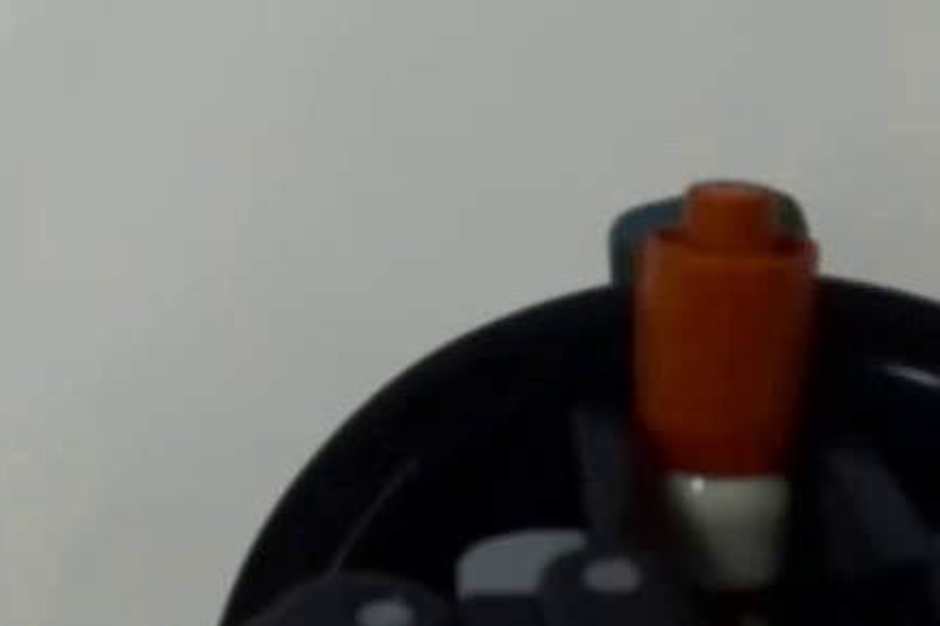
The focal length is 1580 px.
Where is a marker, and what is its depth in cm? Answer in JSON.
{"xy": [728, 351], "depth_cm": 15.5}
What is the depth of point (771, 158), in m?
0.298
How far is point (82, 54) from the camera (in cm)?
33.7
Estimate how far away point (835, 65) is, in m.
0.309
